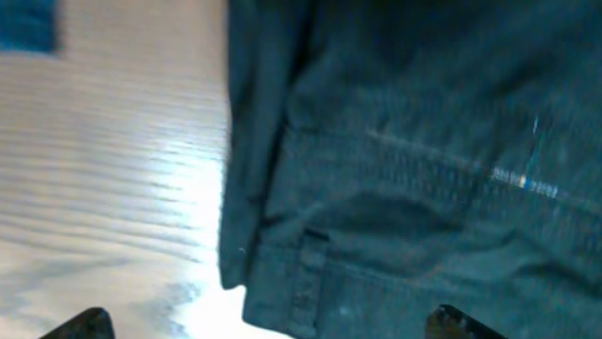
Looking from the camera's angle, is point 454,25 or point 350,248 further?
point 350,248

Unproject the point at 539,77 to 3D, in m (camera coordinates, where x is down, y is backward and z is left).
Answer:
(-0.041, -0.189, -0.107)

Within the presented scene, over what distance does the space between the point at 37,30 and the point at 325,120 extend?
0.129 meters

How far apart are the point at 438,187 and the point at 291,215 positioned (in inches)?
2.85

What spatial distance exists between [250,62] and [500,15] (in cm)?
10.8

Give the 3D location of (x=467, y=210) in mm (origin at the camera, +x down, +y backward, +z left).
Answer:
(20, -202, -81)

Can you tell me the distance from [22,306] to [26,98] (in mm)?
123

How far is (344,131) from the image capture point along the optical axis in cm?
18.7

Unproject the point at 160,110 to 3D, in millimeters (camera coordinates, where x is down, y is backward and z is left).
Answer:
(-28, -183, 66)

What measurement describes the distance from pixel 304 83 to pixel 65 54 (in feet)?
0.353

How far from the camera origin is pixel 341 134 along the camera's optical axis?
0.616 ft

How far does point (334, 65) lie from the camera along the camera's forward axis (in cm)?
17.8

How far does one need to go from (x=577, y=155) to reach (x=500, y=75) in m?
0.058

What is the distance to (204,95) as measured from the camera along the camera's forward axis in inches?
7.19

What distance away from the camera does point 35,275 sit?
208mm

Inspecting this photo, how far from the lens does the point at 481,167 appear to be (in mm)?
198

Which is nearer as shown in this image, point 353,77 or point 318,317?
point 353,77

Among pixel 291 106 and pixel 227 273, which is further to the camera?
pixel 227 273

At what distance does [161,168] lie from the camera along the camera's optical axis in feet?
0.631

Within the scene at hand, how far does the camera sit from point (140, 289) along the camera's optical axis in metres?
0.215

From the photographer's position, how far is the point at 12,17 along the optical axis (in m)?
0.155
